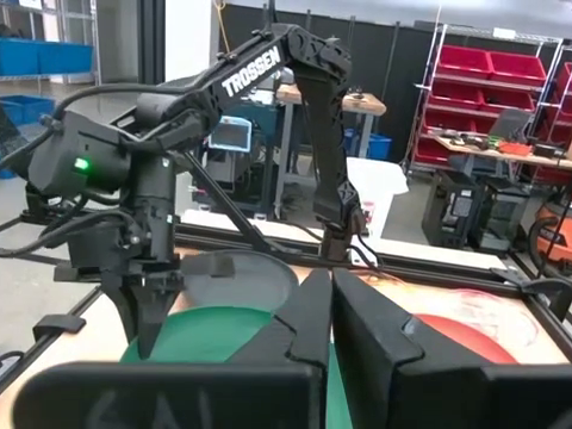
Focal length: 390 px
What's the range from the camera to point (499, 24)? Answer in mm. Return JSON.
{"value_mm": 4219}
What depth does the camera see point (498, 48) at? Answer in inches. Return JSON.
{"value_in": 164.8}
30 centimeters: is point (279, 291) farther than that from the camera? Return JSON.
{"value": true}
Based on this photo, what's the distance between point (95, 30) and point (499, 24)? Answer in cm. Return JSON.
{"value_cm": 428.6}
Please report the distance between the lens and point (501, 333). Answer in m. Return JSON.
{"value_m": 0.604}
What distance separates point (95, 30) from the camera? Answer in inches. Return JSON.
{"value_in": 151.7}
